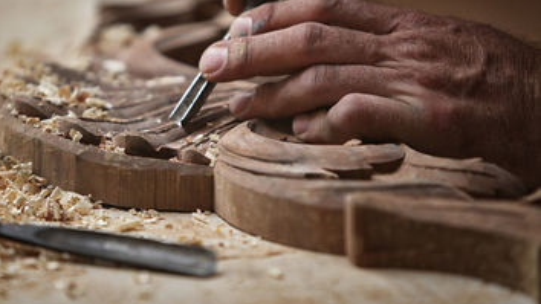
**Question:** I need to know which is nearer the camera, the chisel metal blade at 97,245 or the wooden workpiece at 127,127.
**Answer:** Closer: the chisel metal blade

